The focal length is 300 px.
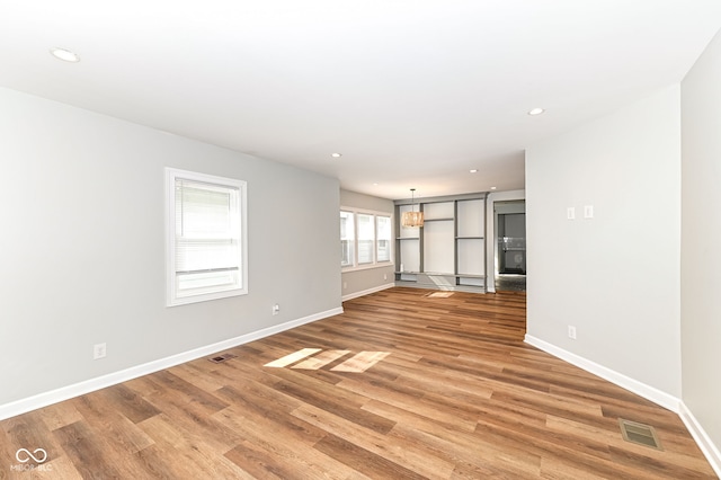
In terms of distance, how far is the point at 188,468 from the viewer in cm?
183

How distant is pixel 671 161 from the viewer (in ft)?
7.85

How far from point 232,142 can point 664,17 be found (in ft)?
12.4

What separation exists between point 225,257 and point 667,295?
4.51 metres

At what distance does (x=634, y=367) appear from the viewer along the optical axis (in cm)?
267

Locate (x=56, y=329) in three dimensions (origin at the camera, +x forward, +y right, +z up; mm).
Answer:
(2598, -2610, -770)

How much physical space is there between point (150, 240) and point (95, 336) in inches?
39.4

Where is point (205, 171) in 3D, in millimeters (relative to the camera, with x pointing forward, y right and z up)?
(3691, -1892, 832)

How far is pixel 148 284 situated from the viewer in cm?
318

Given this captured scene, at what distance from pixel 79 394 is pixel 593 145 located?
538cm

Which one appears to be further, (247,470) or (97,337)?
(97,337)

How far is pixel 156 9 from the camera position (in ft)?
5.07

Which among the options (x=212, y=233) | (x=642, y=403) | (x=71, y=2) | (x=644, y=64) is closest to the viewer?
(x=71, y=2)

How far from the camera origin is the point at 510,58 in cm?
197

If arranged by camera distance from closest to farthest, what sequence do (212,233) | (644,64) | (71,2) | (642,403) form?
(71,2) → (644,64) → (642,403) → (212,233)

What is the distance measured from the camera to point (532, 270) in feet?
12.5

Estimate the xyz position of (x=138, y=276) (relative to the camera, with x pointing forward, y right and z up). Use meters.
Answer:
(3.10, -2.28, -0.38)

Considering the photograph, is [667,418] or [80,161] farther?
[80,161]

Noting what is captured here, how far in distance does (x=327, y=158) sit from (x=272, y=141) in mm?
946

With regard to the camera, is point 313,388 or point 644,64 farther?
point 313,388

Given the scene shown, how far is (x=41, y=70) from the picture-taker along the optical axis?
212 cm

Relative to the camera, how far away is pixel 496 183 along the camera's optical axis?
6406 mm

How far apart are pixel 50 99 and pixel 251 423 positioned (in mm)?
3174
